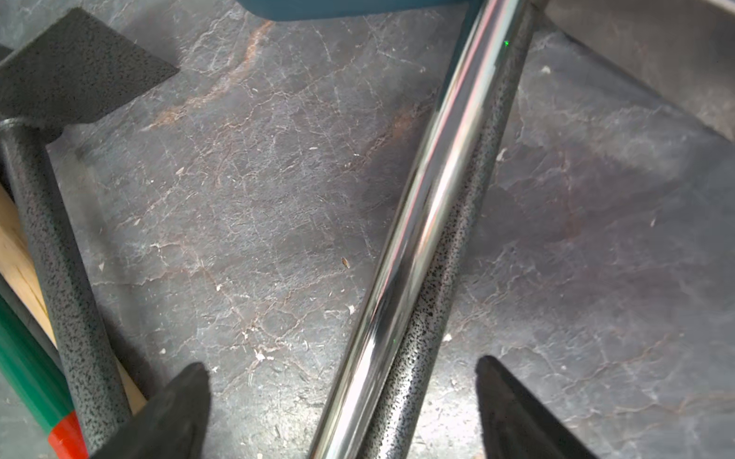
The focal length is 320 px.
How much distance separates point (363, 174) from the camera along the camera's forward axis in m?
0.188

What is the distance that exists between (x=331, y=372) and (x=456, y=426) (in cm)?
7.1

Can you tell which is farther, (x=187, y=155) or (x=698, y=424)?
(x=187, y=155)

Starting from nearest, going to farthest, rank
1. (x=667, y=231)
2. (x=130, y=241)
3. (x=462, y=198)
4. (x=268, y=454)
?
(x=462, y=198), (x=667, y=231), (x=268, y=454), (x=130, y=241)

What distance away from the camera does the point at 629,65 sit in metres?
0.161

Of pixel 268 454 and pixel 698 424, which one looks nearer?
pixel 698 424

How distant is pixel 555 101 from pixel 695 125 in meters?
0.062

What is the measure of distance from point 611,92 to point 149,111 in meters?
0.287

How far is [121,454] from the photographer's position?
0.199 feet

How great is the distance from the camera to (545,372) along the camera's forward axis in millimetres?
170

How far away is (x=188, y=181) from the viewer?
0.207 metres

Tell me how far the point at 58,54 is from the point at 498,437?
0.878ft

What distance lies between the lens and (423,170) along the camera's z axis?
0.457 feet

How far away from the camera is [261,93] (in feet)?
0.655

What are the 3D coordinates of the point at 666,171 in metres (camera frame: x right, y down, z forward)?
(0.144, -0.027, 0.164)

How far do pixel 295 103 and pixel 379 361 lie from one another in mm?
149

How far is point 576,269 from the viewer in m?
0.169

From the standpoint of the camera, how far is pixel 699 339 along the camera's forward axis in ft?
0.529

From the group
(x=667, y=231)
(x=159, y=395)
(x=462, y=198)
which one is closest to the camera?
(x=159, y=395)

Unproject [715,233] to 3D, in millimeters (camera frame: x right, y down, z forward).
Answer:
(160, 1, 161)

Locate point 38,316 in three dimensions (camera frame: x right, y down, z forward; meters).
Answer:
(-0.223, 0.055, 0.198)

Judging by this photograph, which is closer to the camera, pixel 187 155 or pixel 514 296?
pixel 514 296

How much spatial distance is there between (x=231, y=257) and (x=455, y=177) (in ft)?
0.479
